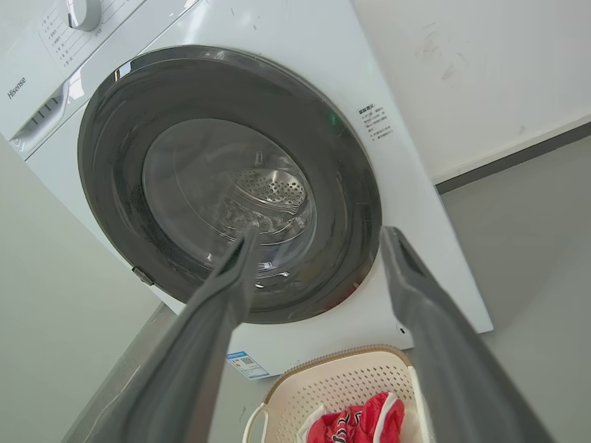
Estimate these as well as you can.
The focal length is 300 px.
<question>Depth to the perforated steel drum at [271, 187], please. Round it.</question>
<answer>About 54 cm.</answer>
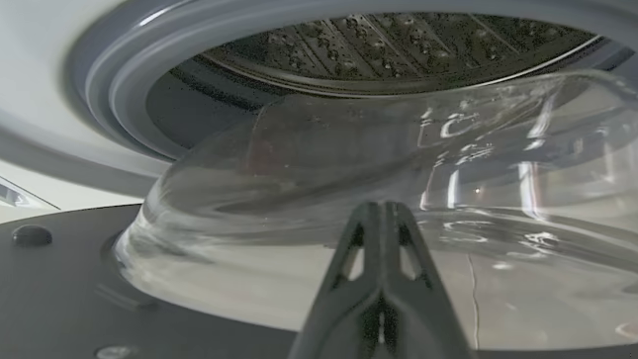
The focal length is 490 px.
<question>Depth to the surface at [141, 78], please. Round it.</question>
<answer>About 21 cm.</answer>
